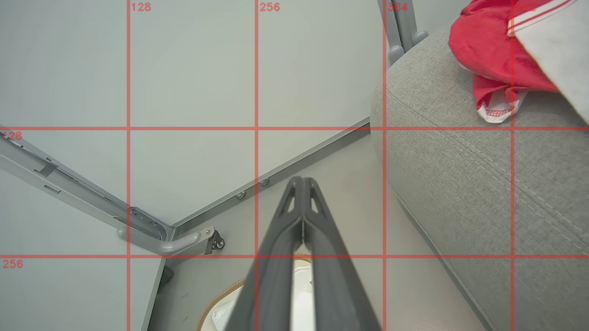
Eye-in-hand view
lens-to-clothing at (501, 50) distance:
17.9 cm
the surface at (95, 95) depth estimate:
53.2 cm
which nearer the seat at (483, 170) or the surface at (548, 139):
The surface at (548, 139)
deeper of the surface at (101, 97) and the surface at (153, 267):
The surface at (153, 267)
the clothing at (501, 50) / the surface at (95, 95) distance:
74.8 cm
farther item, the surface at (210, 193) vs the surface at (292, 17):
The surface at (210, 193)
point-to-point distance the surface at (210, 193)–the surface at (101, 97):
40.9 cm
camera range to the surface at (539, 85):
15.3 cm
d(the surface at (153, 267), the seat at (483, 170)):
85.9 cm
